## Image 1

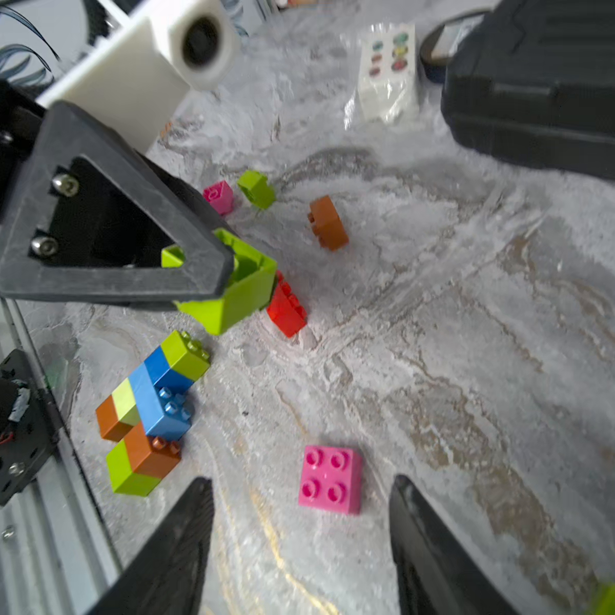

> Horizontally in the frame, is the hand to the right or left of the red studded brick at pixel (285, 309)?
right
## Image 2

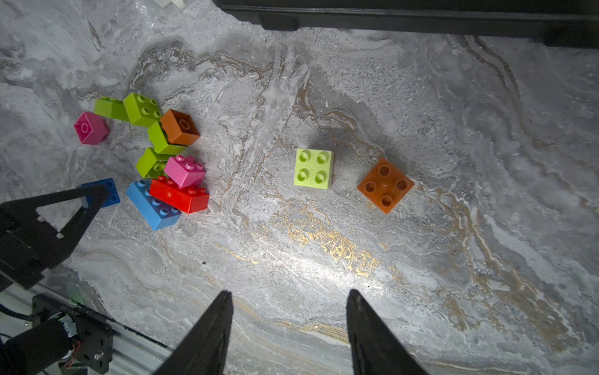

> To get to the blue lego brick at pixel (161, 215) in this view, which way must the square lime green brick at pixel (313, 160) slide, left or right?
left
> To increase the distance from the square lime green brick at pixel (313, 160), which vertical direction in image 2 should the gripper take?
down
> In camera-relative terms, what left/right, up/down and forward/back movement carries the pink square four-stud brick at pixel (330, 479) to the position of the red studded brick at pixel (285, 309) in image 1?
29 mm to the left; 91 mm up; 65 mm forward
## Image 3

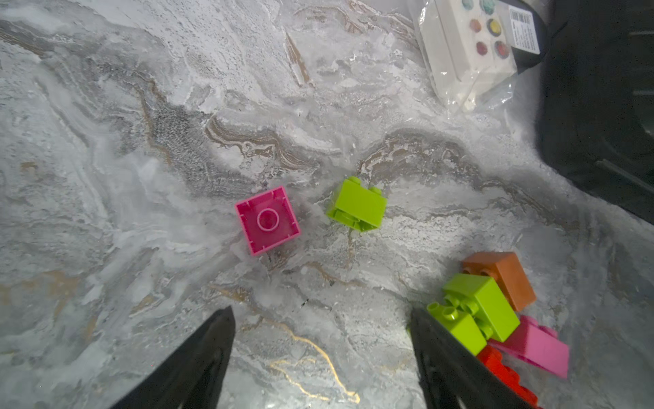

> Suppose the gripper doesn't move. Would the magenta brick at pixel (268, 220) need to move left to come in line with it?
no
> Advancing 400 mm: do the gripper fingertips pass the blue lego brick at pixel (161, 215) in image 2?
yes
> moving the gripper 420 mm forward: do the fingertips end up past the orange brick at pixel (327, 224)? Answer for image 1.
yes
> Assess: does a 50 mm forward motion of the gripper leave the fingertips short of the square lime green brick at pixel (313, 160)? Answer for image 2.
yes
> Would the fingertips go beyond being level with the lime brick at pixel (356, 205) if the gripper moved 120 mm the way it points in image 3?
yes
